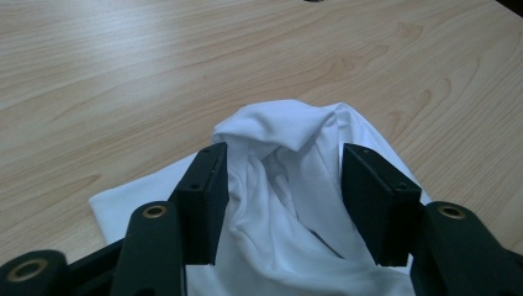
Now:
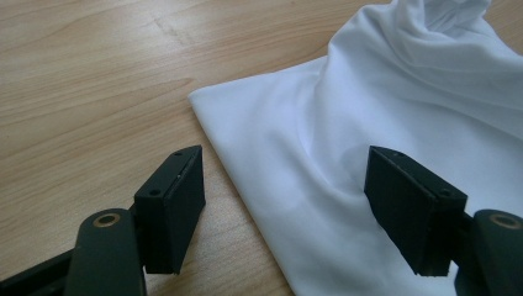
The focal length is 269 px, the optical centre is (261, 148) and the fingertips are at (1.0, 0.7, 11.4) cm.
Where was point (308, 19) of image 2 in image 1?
[218, 94]
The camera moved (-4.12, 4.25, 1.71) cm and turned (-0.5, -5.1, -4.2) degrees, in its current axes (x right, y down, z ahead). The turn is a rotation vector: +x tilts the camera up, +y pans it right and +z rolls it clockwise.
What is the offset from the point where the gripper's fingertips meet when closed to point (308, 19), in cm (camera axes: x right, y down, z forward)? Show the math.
Same point in image 1: (218, 94)
Lens distortion: small
With the camera's turn undone = (218, 94) rotated by (0.5, 5.1, 4.2) degrees = (246, 90)
Disparity in y = 90 - 19 = 71 px
Pixels from centre = 90 - 148 = -58 px
Depth = (focal length · move down - pixels from centre · move ahead) / disparity = (269 · 4.25 - (-58) · 1.71) / 71 = (1143.25 - (-99.18)) / 71 = 1242.43 / 71 = 17.5 cm
Right of the camera = (x - centre x) · depth / focal length = (308 - 261) · 17.5 / 269 = 3.1 cm
Down from the camera = (y - centre y) · depth / focal length = (19 - 148) · 17.5 / 269 = -8.4 cm
From the fingertips = (right, down, depth) - fingertips = (3.1, -8.4, 17.5) - (1.0, 0.7, 11.4) = (2.1, -9.1, 6.1) cm
Would closing now pinch that exact spot? no
